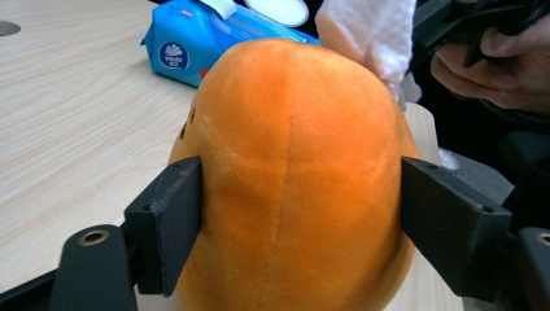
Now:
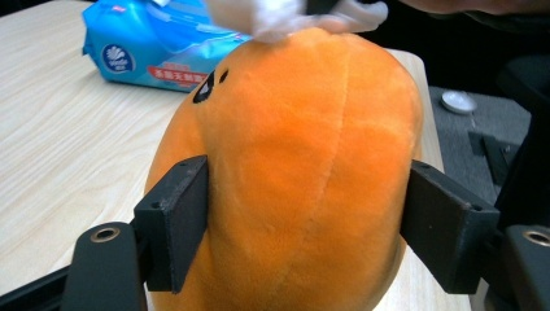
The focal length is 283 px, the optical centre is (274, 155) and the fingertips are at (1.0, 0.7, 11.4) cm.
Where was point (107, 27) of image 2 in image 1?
[172, 27]
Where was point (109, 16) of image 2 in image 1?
[177, 17]
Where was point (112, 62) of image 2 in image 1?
[167, 58]
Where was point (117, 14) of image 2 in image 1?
[184, 17]
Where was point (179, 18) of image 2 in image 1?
[238, 33]
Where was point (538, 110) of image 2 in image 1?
[528, 180]
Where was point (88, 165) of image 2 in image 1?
[136, 145]
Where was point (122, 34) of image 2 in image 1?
[185, 35]
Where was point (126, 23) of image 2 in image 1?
[191, 27]
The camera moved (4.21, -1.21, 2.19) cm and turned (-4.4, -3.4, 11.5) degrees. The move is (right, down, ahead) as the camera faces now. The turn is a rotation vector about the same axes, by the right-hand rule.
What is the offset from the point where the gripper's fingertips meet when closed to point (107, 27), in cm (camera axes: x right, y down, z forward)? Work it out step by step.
In image 1: (172, 27)
Lens distortion: small
Without the rotation = (172, 27) rotated by (4.4, 3.4, -11.5) degrees = (162, 25)
Shift in x = 162 - 107 = 55 px
Pixels from centre = 162 - 274 = -112 px
Depth = (focal length * move right - pixels from centre * move ahead) / shift = (283 * 4.21 - (-112) * 2.19) / 55 = (1191.43 - (-245.28)) / 55 = 1436.71 / 55 = 26.1 cm
Right of the camera ~ -15.7 cm
Down from the camera ~ -12.0 cm
Offset = (right, down, depth) - fingertips = (-15.7, -12.0, 26.1) - (1.0, 0.7, 11.4) = (-16.7, -12.7, 14.7) cm
Between the fingers? no
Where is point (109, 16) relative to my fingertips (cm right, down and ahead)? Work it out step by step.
In image 1: (177, 17)
Lens distortion: small
Without the rotation = (177, 17) rotated by (4.4, 3.4, -11.5) degrees = (164, 14)
Shift in x = 164 - 109 = 55 px
Pixels from centre = 164 - 274 = -110 px
Depth = (focal length * move right - pixels from centre * move ahead) / shift = (283 * 4.21 - (-110) * 2.19) / 55 = (1191.43 - (-240.9)) / 55 = 1432.33 / 55 = 26.0 cm
Right of the camera ~ -15.4 cm
Down from the camera ~ -13.0 cm
Offset = (right, down, depth) - fingertips = (-15.4, -13.0, 26.0) - (1.0, 0.7, 11.4) = (-16.4, -13.7, 14.6) cm
Between the fingers? no
